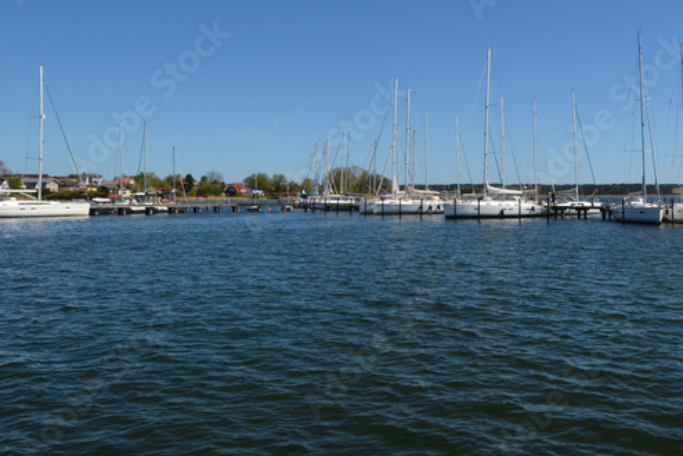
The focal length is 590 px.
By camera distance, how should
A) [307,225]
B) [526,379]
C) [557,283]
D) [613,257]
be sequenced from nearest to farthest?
[526,379] → [557,283] → [613,257] → [307,225]

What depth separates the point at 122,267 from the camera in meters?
38.2

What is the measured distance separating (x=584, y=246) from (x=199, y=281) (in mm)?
28753

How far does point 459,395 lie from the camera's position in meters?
13.3

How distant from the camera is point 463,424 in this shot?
38.6ft

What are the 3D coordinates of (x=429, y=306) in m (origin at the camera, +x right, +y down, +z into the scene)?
(3.59, 3.00, 23.17)

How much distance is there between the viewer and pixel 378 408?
42.4ft

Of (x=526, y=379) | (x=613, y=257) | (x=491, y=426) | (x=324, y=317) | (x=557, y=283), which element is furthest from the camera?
(x=613, y=257)

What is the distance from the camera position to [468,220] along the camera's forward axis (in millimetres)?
75851

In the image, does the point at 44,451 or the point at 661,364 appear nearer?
the point at 44,451

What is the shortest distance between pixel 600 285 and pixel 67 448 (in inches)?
868

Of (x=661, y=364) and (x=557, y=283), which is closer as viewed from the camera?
(x=661, y=364)

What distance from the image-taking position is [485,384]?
45.7ft

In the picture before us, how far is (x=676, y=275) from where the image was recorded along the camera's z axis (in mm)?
28359

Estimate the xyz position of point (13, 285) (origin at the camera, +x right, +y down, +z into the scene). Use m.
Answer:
(-14.71, 2.43, 31.53)

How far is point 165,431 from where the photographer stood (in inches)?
492

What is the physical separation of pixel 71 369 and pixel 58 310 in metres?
8.90

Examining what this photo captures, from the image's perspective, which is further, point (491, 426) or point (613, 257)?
point (613, 257)

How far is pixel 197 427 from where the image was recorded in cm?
1259

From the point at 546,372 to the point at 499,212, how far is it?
202 ft

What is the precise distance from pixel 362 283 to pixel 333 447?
18.1m

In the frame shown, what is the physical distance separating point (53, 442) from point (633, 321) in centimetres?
1643

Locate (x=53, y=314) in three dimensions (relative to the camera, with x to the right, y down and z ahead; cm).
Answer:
(-995, 294, 2424)
